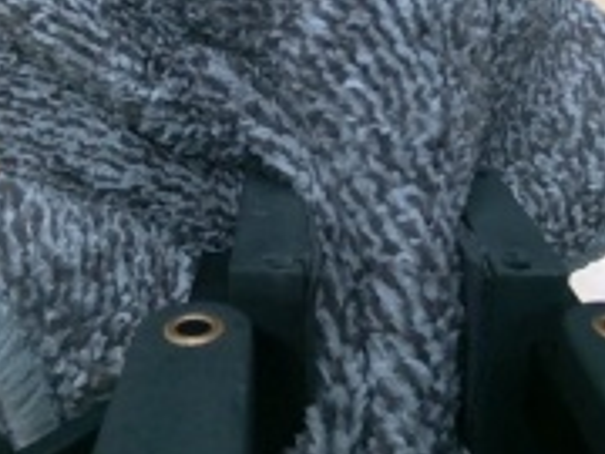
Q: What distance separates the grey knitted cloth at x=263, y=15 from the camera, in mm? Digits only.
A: 85
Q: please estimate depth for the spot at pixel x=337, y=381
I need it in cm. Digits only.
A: 8.1
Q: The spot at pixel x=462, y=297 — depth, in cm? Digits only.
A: 8.3
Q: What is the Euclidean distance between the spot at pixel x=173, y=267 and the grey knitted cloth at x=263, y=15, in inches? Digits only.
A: 1.3
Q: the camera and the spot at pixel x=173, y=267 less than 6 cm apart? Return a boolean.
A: false
